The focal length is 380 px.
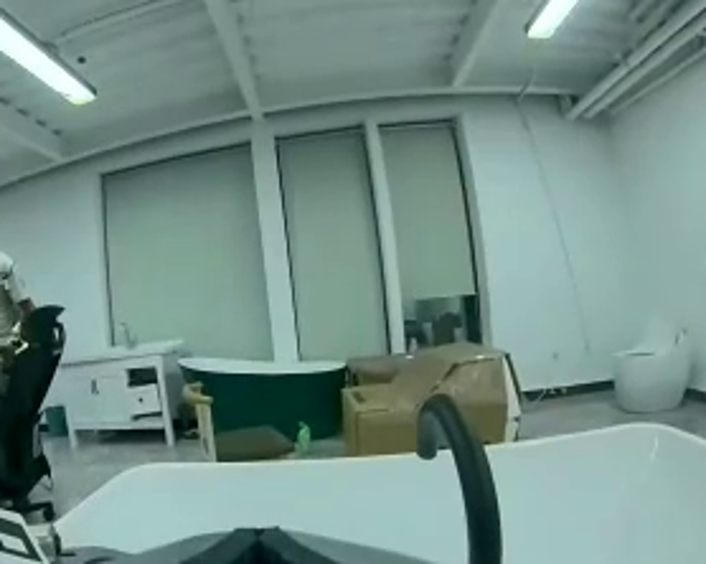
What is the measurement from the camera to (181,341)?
3.052 m

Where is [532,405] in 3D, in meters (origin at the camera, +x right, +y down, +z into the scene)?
(1.559, 0.993, 3.155)

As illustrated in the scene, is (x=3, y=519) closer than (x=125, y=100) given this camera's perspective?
Yes

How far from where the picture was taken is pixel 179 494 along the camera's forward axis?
29.03 inches

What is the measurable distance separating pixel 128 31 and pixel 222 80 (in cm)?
93.2

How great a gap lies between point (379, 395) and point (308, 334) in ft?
4.597

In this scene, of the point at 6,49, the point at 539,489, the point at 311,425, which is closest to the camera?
the point at 539,489

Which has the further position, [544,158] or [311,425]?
[544,158]

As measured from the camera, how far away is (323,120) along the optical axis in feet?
11.178

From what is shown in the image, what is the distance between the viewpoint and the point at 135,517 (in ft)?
2.089

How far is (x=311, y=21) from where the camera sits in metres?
2.475

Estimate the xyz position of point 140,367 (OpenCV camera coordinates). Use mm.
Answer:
(-1651, 646, 2643)

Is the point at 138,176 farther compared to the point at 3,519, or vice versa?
the point at 138,176

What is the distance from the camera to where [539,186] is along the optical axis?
3439mm

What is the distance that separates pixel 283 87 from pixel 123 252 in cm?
209.3

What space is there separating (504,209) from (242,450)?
2980mm

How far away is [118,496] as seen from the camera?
686 mm

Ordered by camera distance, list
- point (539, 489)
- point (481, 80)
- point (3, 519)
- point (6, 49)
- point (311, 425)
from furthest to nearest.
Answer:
1. point (481, 80)
2. point (311, 425)
3. point (6, 49)
4. point (539, 489)
5. point (3, 519)

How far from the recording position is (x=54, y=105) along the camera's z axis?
2488mm

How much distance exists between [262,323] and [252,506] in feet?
8.513

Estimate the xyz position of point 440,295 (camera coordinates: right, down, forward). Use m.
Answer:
(0.777, 0.115, 3.478)

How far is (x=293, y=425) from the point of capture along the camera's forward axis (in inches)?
99.24

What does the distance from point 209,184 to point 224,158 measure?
27.5cm
